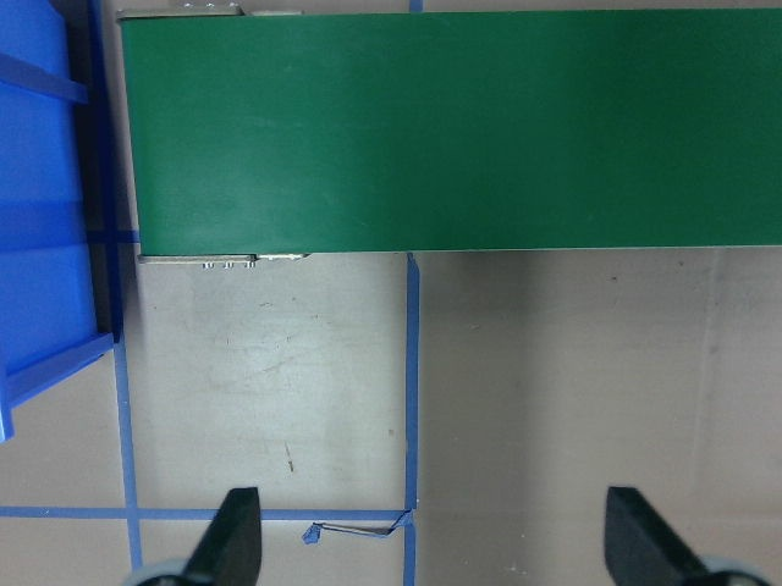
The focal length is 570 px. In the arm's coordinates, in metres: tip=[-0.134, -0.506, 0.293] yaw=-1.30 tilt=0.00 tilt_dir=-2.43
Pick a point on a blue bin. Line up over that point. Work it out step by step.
Blue bin: pixel (50, 338)
Spot straight below the gripper: (411, 323)
Error right in the picture ≈ -0.251 m
Error up in the picture ≈ 0.005 m (as if seen from straight overhead; perspective puts the point's pixel below the landing spot)
Picture right, in the arm's axes = (cos(yaw), sin(yaw)) = (cos(-1.30), sin(-1.30)) = (0.267, -0.964)
Picture up, in the arm's axes = (-sin(yaw), cos(yaw)) = (0.964, 0.267)
Move = error right × picture right + error up × picture up = -0.251 × (0.267, -0.964) + 0.005 × (0.964, 0.267) = (-0.062, 0.243) m
New position = tip + move = (-0.134, -0.506) + (-0.062, 0.243) = (-0.196, -0.263) m
Length of the move = √((-0.062)² + 0.243²) = 0.251 m
Lined up before the move (within 0.02 m)? 0.251 ≥ 0.02, so no
